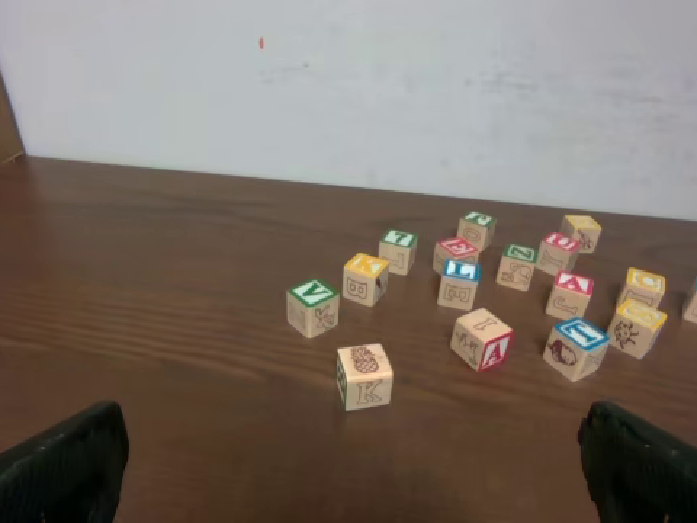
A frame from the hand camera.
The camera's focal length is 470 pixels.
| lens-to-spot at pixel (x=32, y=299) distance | 38.6 cm. |
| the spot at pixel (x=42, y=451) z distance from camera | 7.1 cm. |
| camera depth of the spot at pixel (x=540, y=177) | 58.8 cm. |
